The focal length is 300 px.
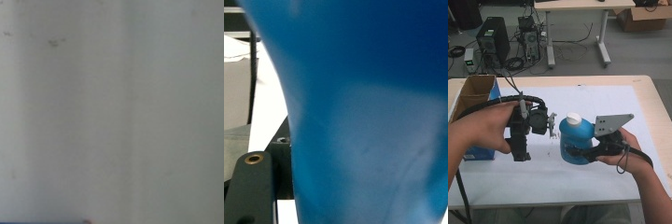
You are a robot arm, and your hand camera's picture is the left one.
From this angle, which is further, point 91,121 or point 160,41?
point 91,121

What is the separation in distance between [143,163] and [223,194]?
8.3 centimetres

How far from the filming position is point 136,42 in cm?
27.0

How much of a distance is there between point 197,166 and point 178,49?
11.1 cm

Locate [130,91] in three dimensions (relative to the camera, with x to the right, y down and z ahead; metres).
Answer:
(0.016, -0.019, 0.281)

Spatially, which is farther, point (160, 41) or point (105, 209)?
point (105, 209)

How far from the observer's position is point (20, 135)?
29.7 centimetres

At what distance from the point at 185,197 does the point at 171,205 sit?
1.6 cm

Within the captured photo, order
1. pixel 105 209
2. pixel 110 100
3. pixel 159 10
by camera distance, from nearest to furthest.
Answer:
pixel 159 10, pixel 110 100, pixel 105 209

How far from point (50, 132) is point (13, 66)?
0.240ft

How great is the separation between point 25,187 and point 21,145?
0.05m

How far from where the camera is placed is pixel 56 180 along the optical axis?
30.7 cm

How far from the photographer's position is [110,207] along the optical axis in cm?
31.1

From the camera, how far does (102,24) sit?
26.8 centimetres

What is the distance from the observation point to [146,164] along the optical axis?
0.973 ft

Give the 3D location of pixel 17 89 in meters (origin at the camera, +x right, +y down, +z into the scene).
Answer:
(-0.092, -0.021, 0.286)

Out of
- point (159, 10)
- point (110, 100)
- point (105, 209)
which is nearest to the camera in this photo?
point (159, 10)

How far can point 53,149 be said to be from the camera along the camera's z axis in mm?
299

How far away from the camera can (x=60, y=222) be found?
318 mm

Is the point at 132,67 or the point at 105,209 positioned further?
the point at 105,209

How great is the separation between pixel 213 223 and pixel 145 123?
5.00 inches

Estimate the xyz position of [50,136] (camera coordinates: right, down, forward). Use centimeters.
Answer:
(-6.1, 2.5, 29.6)

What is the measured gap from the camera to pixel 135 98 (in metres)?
0.28
